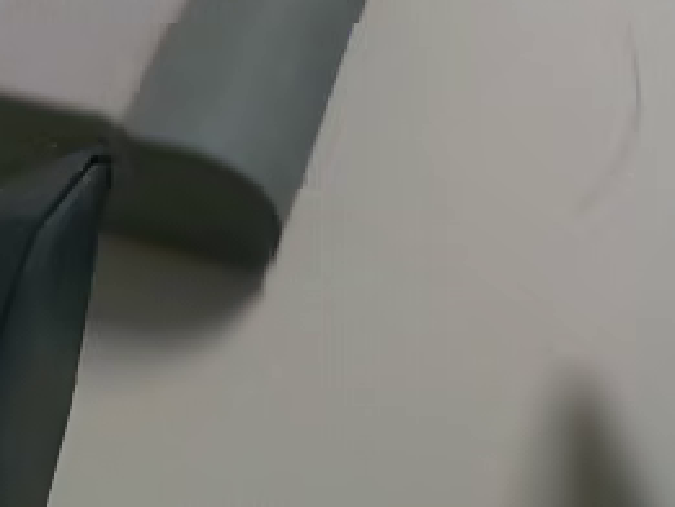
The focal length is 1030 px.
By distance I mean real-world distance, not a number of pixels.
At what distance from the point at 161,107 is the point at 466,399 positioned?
5.8 cm

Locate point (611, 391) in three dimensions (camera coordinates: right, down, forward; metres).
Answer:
(0.038, 0.019, 0.146)

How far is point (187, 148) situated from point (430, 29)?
0.07m

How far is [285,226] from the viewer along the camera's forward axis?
0.16 metres

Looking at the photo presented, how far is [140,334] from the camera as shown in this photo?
5.86 inches

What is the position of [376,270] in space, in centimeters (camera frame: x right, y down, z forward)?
(0.6, 0.2, 15.6)

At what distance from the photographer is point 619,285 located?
6.09 inches

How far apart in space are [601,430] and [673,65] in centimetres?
7.1

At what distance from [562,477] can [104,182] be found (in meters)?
0.07

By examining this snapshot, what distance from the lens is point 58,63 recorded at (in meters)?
0.17

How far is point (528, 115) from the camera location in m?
0.17

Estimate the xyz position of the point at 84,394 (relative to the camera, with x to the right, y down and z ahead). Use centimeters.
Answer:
(-3.5, 1.9, 14.4)

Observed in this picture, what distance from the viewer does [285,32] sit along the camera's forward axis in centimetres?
14.9

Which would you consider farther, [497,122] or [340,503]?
[497,122]

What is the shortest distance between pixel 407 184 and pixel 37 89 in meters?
0.07

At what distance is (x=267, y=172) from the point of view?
0.14 metres

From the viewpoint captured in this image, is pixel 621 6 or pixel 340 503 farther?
pixel 621 6

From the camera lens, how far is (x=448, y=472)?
139mm

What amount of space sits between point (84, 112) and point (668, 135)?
0.316 feet

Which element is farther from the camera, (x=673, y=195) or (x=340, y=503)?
(x=673, y=195)

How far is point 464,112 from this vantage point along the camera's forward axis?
0.17 m
